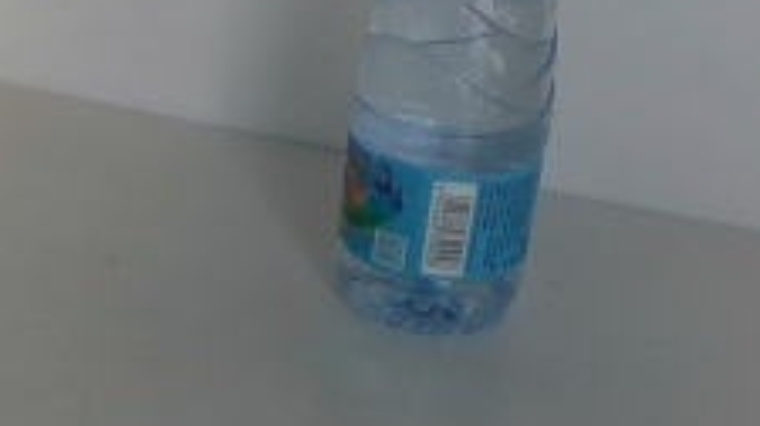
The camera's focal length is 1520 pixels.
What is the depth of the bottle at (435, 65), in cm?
48.8
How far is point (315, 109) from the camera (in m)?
0.653
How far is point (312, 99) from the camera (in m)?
0.650
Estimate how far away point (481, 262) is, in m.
0.507
